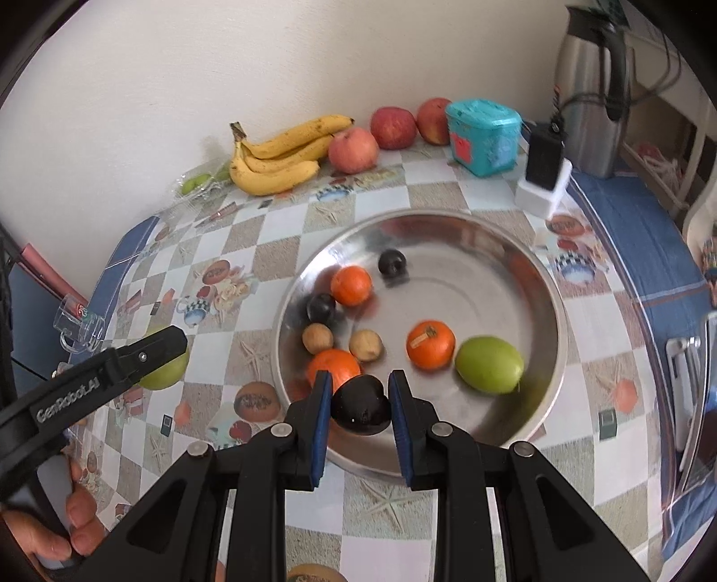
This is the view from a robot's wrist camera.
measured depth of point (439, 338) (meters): 0.19
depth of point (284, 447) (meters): 0.07
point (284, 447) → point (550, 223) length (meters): 0.33
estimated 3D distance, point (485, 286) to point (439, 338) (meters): 0.08
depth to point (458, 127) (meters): 0.27
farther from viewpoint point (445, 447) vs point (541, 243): point (541, 243)
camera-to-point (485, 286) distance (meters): 0.23
